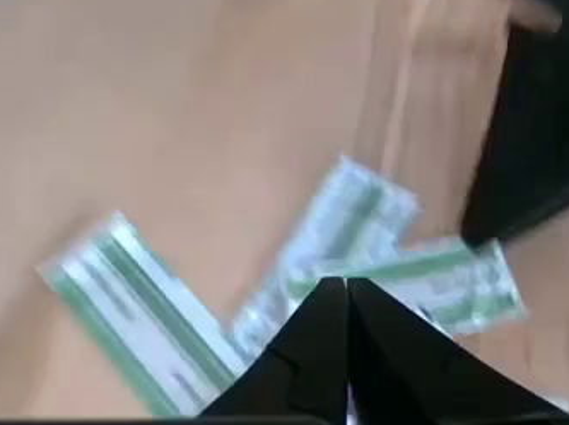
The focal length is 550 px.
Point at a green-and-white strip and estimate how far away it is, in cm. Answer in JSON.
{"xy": [149, 323], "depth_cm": 18.9}
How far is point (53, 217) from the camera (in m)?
0.21
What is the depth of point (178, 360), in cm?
18.4
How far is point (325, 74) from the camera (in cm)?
24.9
